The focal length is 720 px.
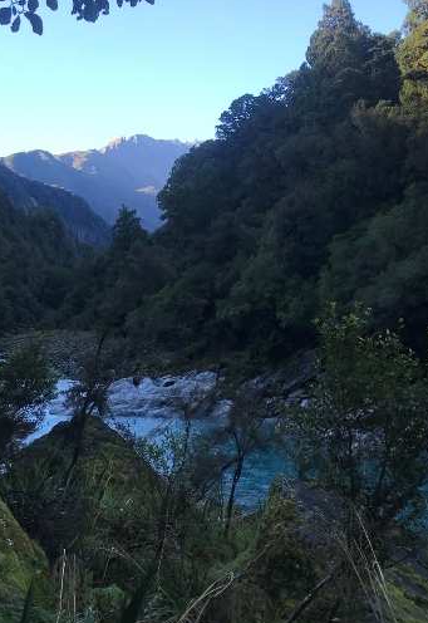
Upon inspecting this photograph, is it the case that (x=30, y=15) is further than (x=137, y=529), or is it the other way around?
(x=137, y=529)

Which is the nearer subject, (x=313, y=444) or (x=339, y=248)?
(x=313, y=444)

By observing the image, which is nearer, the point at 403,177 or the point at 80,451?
the point at 80,451

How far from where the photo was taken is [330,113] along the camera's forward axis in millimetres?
53145

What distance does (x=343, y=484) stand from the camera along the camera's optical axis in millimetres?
4948

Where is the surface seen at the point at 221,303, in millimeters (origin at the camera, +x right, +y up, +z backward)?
(483, 526, -46622)

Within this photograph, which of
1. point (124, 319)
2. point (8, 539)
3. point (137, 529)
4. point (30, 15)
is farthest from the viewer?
point (124, 319)

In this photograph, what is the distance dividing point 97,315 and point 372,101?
26.0 metres

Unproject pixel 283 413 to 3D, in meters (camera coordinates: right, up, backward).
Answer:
(0.59, -0.88, -6.18)

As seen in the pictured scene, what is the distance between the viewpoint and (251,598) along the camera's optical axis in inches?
154

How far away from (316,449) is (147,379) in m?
33.8

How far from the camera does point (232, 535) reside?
6328 millimetres

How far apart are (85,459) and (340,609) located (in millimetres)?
6786

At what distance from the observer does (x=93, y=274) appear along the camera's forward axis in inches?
2976

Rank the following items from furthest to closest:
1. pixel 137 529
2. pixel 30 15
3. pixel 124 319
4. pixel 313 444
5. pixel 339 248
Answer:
pixel 124 319, pixel 339 248, pixel 137 529, pixel 313 444, pixel 30 15

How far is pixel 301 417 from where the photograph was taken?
5439 millimetres

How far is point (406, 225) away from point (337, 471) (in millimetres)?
31745

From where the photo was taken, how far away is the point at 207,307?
5019 cm

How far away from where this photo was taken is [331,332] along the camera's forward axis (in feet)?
17.8

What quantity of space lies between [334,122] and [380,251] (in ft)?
64.3

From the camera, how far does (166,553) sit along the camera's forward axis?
4.69 meters

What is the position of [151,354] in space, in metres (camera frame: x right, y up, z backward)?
(-2.53, -1.74, -28.80)

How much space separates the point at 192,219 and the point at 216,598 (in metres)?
61.5
